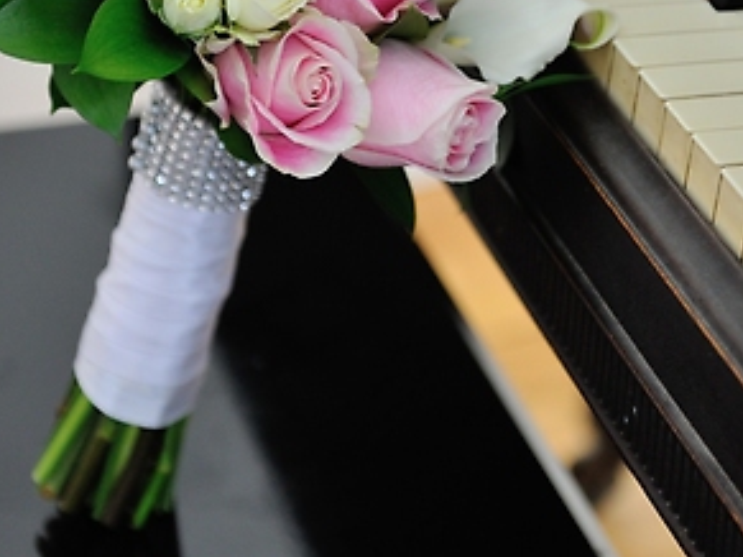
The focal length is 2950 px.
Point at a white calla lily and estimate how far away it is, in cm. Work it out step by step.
Pixel: (519, 19)
Endpoints: (425, 44), (608, 19)
Apparent size = sqrt((608 - 425)^2 + (44 - 19)^2) = 185 px
Real size ≈ 6.0 cm
Distance from the camera = focal length * real size / apparent size = 2950 * 6.0 / 185 = 95.7 cm
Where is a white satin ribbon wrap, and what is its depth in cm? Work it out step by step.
Pixel: (157, 307)
Endpoints: (126, 420), (185, 205)
Apparent size = sqrt((185 - 126)^2 + (420 - 205)^2) = 223 px
Real size ≈ 7.6 cm
Distance from the camera = focal length * real size / apparent size = 2950 * 7.6 / 223 = 100.5 cm
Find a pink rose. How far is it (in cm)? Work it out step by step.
Pixel: (300, 93)
Endpoints: (220, 118), (376, 54)
Apparent size = sqrt((376 - 220)^2 + (118 - 54)^2) = 169 px
Real size ≈ 5.1 cm
Distance from the camera = focal length * real size / apparent size = 2950 * 5.1 / 169 = 89.0 cm
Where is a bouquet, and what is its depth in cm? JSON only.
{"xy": [243, 6], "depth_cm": 88.2}
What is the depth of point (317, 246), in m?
1.264
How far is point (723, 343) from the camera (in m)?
0.890
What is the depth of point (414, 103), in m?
0.908
